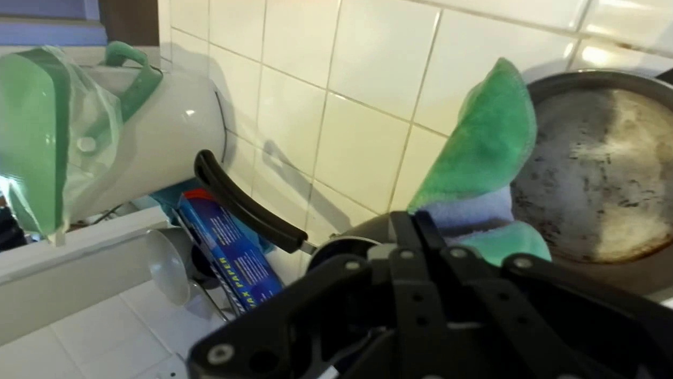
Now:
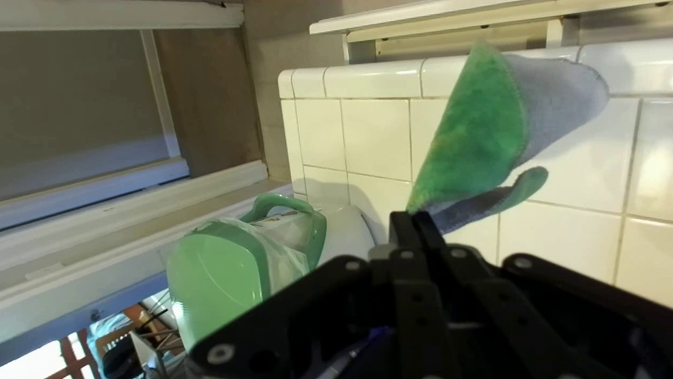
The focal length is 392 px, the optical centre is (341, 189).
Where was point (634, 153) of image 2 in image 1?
[428, 63]
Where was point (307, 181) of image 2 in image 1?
[173, 47]
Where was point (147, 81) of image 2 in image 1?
out of view
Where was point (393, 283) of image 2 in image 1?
on the gripper
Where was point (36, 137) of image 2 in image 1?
out of view
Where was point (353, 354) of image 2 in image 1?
on the gripper
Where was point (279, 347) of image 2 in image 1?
on the gripper
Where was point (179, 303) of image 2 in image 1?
out of view
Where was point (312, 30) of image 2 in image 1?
out of view
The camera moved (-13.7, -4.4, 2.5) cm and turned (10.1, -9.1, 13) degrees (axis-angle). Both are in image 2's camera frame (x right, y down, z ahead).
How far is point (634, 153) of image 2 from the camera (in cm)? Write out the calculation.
Match in image 1: (428, 63)
Lens distortion: small
Without the rotation = (428, 63) rotated by (-10.1, 9.1, -13) degrees = (467, 109)
Parallax in x = 467 - 634 = -167 px
Pixels from centre = 467 - 341 = 126 px
Depth = (focal length * move right - pixels from centre * move ahead) / parallax = (392 * (-13.7) - 126 * 2.5) / (-167) = (-5370.4 - 315) / (-167) = -5685.4 / (-167) = 34.0 cm
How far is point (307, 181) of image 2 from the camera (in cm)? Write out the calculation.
Match in image 1: (173, 47)
Lens distortion: small
Without the rotation = (173, 47) rotated by (-10.1, 9.1, -13) degrees = (230, 157)
Parallax in x = 230 - 307 = -77 px
Pixels from centre = 230 - 341 = -111 px
Depth = (focal length * move right - pixels from centre * move ahead) / parallax = (392 * (-13.7) - (-111) * 2.5) / (-77) = (-5370.4 - (-277.5)) / (-77) = -5092.9 / (-77) = 66.1 cm
